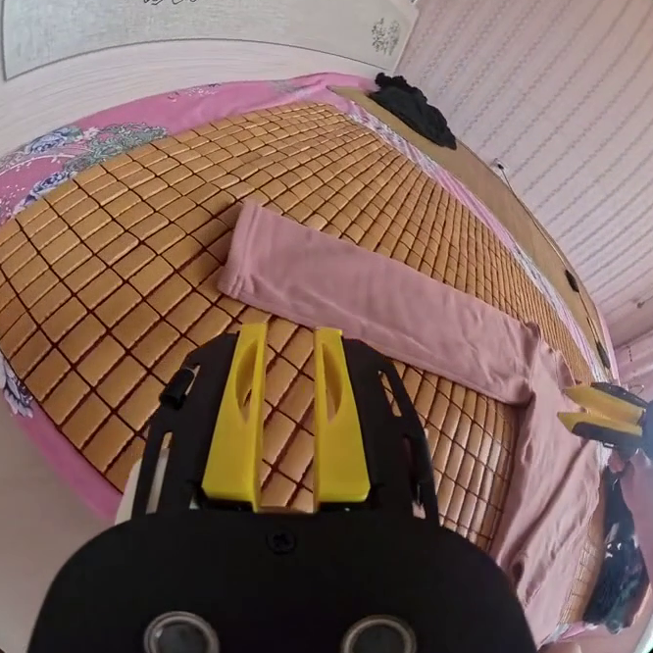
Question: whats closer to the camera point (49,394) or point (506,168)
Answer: point (49,394)

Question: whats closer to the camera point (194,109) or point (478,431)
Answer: point (478,431)

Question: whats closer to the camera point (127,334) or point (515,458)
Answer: point (127,334)

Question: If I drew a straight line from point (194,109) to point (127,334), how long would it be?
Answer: roughly 496 millimeters

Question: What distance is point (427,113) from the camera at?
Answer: roughly 1078 millimeters

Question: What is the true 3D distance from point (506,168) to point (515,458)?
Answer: roughly 1885 millimeters

